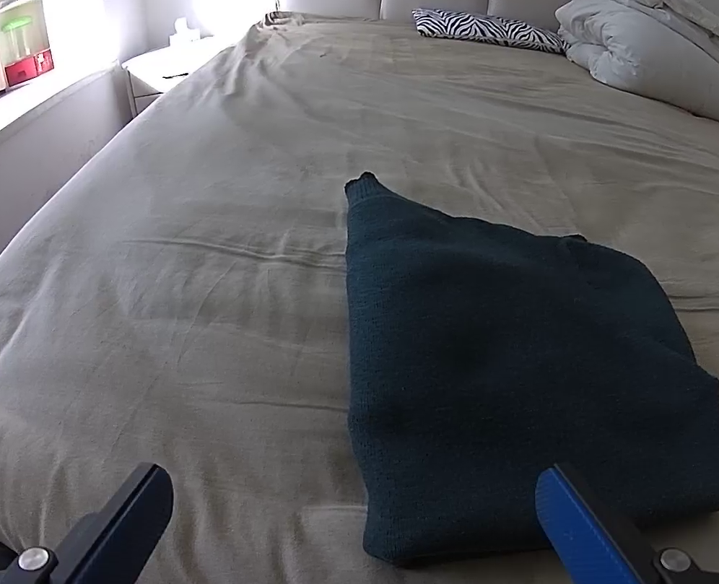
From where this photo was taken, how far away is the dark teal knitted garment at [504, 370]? 24.1 cm
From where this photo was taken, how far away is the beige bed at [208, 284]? 32.1 cm
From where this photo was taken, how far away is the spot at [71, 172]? 140.9 cm
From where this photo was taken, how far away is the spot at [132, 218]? 38.9 cm
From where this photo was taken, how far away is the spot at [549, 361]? 24.7 cm
